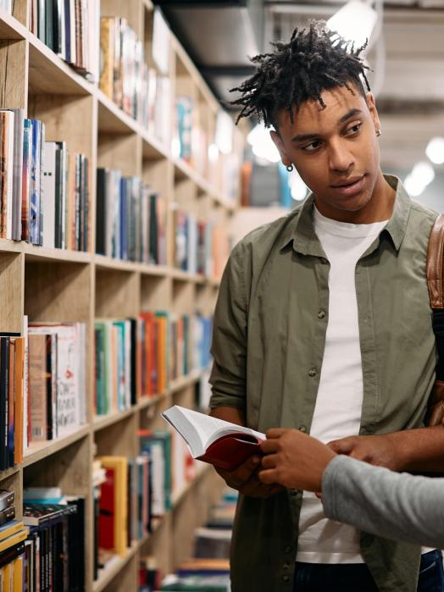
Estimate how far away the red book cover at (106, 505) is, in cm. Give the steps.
Edges: (106, 469), (106, 551)
True span ≈ 26.8 cm
Apparent span = 551 − 469 = 82 px
Focal length ≈ 720 px
Depth = focal length × true span ÷ apparent span = 720 × 26.8 ÷ 82 = 235.3 cm
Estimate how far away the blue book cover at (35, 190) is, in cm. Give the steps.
Edges: (36, 120), (34, 244)
True span ≈ 28.0 cm
Apparent span = √((36 − 34)² + (244 − 120)²) = 124 px
Depth = focal length × true span ÷ apparent span = 720 × 28.0 ÷ 124 = 162.6 cm
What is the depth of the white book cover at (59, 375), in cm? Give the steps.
Edges: (56, 323), (57, 438)
True span ≈ 30.0 cm
Apparent span = √((57 − 56)² + (438 − 323)²) = 115 px
Depth = focal length × true span ÷ apparent span = 720 × 30.0 ÷ 115 = 187.8 cm
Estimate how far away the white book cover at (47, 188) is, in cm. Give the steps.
Edges: (48, 141), (47, 247)
True span ≈ 26.2 cm
Apparent span = √((48 − 47)² + (247 − 141)²) = 106 px
Depth = focal length × true span ÷ apparent span = 720 × 26.2 ÷ 106 = 178.0 cm
